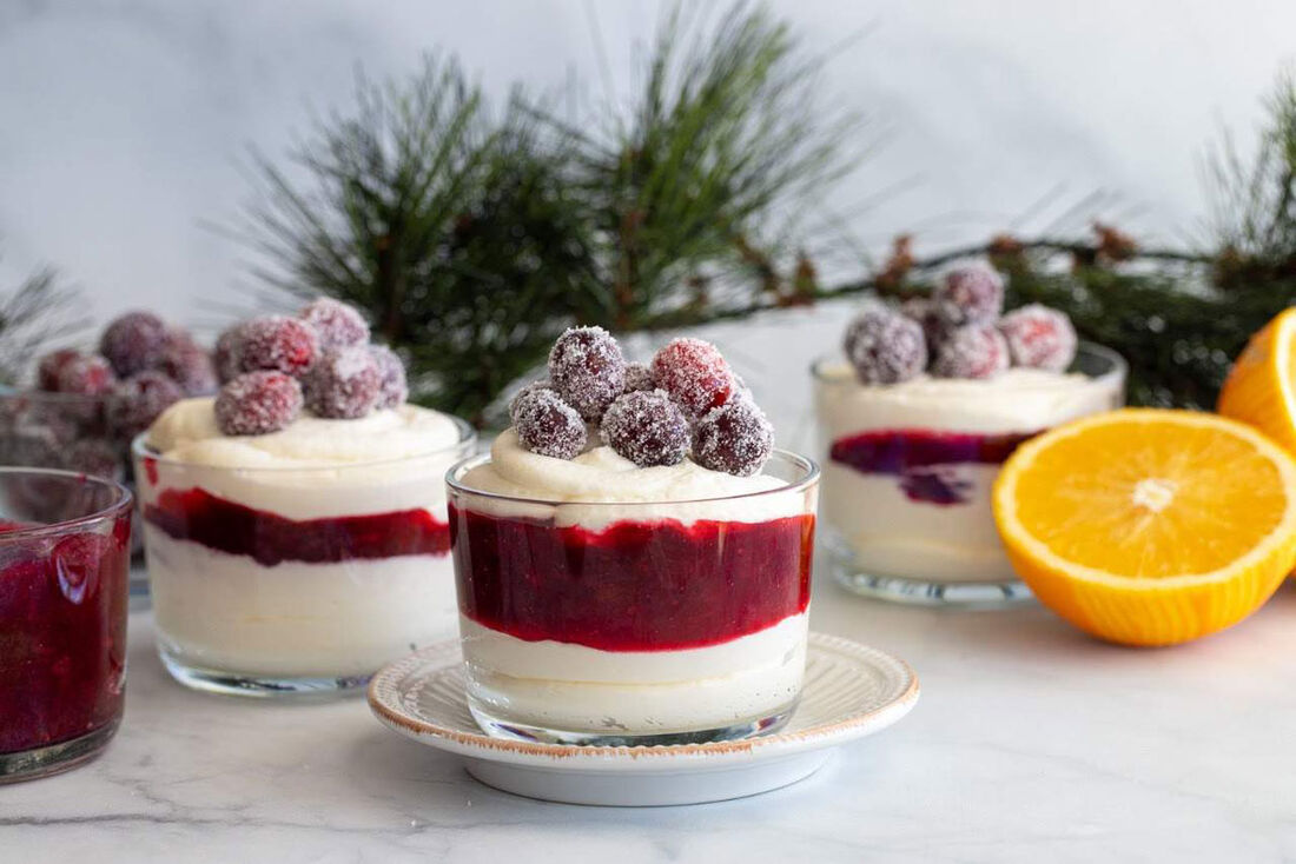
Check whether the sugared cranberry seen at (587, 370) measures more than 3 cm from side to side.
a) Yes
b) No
b
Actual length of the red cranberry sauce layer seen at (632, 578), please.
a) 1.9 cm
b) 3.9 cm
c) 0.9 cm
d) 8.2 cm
d
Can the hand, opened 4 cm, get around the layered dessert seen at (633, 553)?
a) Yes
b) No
b
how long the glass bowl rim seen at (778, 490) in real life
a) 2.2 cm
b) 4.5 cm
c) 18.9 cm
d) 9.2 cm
d
